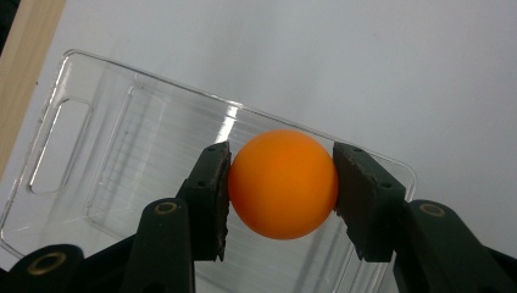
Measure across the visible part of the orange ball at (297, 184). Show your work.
True size: about 3.3 cm
Endpoints: (229, 184), (337, 184)
Size in the image = 337 - 229 = 108 px
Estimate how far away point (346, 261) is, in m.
0.221
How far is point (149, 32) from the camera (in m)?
0.275
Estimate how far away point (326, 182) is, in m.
0.078
